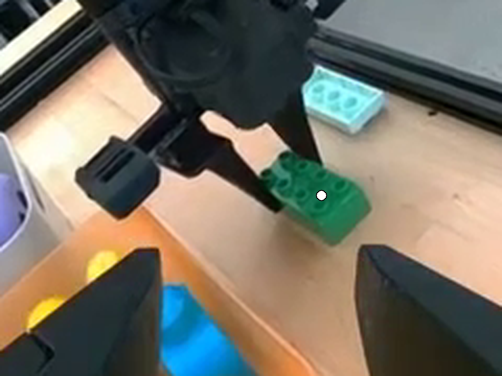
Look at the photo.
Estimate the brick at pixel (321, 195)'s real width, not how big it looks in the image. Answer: Close to 3.5 centimeters.
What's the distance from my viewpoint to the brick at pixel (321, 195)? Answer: It's 37.8 centimeters away.
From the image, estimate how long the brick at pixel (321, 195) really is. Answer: I'd say 6.3 centimeters.
